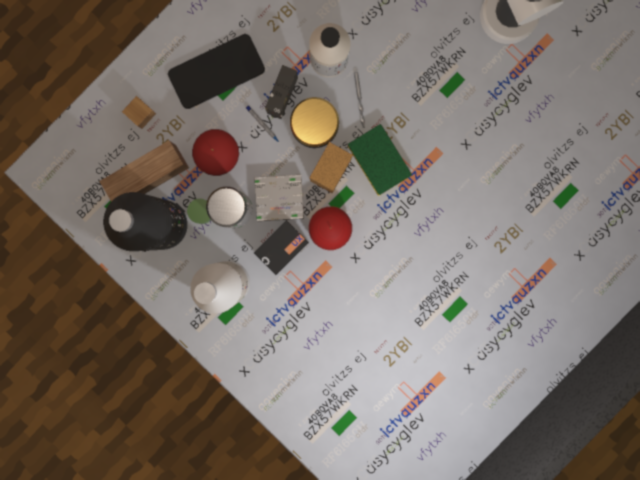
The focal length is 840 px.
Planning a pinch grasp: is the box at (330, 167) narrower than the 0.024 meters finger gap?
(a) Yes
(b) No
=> b
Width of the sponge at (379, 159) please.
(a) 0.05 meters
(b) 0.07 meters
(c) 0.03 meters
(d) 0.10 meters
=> b
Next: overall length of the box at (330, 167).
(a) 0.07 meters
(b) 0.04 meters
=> a
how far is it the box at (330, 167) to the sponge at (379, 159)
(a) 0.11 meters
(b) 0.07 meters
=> a
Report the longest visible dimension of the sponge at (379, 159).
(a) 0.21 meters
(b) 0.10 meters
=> b
